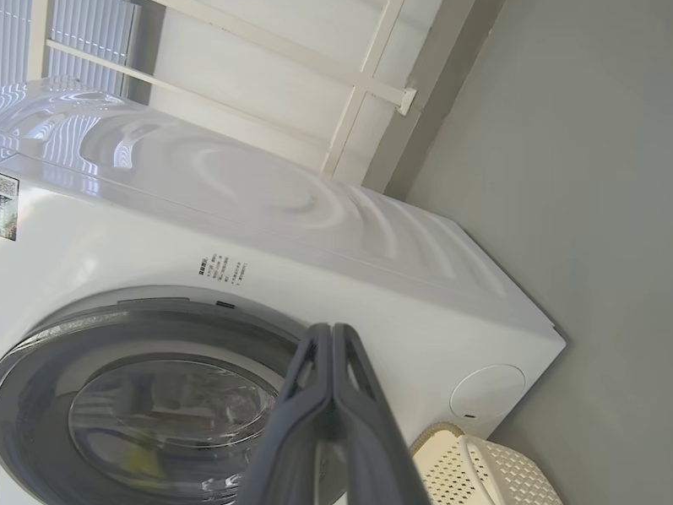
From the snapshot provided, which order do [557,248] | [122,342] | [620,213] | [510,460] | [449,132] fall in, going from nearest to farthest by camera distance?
[122,342] → [510,460] → [620,213] → [557,248] → [449,132]

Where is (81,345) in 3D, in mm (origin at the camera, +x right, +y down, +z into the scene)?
(-260, 96, 406)

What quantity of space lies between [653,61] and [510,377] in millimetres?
463

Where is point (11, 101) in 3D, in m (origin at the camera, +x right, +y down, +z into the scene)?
(-0.400, -0.187, 0.490)

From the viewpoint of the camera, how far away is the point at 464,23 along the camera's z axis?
3.368 ft

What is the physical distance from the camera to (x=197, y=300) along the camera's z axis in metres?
0.418

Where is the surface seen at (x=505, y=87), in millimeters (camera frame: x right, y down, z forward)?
(360, -350, 903)

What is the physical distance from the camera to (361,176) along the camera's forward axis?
1.307m

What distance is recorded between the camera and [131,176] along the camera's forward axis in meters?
0.447

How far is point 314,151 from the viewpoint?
125.7cm

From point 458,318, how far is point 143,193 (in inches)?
14.66

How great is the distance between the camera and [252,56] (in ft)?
3.698

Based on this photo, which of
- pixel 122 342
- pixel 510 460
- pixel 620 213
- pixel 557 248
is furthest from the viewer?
pixel 557 248

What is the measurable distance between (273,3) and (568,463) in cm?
122.3

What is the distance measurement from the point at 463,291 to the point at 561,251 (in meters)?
0.202

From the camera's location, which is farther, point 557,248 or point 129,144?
point 557,248

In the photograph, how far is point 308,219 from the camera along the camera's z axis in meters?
0.533

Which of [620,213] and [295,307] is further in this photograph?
[620,213]

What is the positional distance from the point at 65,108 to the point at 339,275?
441 mm

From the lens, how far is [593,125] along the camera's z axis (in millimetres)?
633

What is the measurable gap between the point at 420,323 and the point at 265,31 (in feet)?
2.862

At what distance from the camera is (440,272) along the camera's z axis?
55.2 cm

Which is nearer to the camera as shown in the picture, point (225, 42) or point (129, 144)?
point (129, 144)
